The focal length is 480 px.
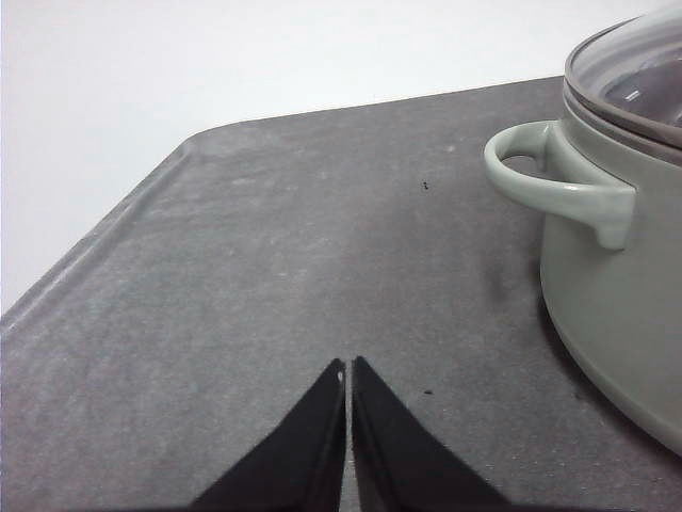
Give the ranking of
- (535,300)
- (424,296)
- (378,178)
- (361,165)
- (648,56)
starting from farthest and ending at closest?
(361,165), (378,178), (424,296), (535,300), (648,56)

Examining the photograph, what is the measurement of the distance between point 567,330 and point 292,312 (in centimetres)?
18.5

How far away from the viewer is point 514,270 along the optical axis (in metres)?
0.34

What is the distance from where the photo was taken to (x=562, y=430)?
9.15 inches

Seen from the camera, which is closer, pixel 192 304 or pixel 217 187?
pixel 192 304

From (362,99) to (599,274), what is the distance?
595 mm

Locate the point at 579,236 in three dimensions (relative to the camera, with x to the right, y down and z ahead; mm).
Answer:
(91, -8, 198)

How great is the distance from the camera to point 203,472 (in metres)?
0.25

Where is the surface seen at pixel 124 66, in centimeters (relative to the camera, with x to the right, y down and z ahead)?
(-34.7, -28.4, 73.3)

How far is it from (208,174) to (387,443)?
0.58m

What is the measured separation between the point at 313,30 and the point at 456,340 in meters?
0.55

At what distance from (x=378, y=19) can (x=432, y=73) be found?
0.10m

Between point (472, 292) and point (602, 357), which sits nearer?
point (602, 357)

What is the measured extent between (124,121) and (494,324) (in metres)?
0.70

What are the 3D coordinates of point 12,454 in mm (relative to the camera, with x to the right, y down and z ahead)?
(-197, 115, 278)

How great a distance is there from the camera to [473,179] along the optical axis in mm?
465

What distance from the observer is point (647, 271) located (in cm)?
16.9

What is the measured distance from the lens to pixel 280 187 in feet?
1.75

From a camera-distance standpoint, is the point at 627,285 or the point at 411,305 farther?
the point at 411,305

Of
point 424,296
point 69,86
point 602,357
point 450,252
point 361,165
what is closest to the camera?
point 602,357

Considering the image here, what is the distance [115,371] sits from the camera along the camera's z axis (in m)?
0.32

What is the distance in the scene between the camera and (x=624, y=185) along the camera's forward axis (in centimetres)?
16.5

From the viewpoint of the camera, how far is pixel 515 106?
2.020 ft
